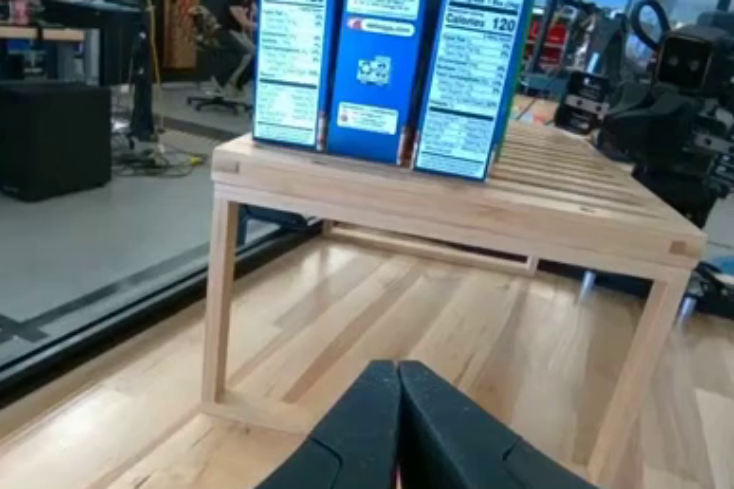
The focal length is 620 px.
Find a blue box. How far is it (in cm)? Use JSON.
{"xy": [387, 21], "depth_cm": 30.9}
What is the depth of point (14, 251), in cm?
266.4
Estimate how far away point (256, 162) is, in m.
0.320
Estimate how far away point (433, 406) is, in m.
0.085
